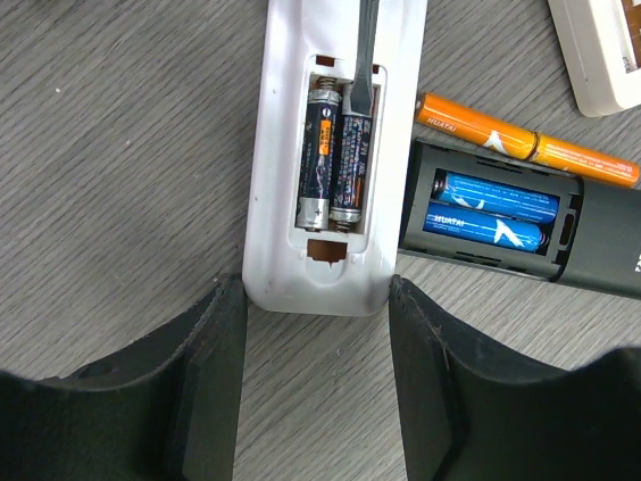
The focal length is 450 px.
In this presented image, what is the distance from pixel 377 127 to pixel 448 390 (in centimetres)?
8.4

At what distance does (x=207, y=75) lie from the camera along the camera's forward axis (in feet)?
0.473

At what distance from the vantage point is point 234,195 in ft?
0.491

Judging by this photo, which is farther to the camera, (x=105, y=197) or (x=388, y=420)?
(x=388, y=420)

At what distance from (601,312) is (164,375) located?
0.171 m

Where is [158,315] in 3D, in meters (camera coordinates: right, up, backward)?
(-0.054, -0.025, -0.151)

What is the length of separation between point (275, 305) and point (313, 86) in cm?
6.8

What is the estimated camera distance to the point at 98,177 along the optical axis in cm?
14.4

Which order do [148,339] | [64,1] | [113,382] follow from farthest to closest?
[64,1] → [148,339] → [113,382]

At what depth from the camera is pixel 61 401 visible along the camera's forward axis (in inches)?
1.75

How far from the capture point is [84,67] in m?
0.139

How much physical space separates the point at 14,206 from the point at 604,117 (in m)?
0.208

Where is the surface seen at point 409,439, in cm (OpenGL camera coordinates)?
(2.2, -4.9, -11.0)

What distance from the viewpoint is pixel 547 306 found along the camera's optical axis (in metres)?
0.170

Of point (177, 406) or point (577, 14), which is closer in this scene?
point (177, 406)

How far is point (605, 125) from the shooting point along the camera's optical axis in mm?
164

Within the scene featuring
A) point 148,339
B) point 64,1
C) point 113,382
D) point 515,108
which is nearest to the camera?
point 113,382

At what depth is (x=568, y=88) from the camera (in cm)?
16.1

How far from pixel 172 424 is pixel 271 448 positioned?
10.2 centimetres

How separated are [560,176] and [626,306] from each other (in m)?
0.065

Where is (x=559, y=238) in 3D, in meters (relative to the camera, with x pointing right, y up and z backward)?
(0.084, 0.001, -0.153)

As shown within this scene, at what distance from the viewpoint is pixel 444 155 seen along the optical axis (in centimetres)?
14.8

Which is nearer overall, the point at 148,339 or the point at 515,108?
the point at 148,339
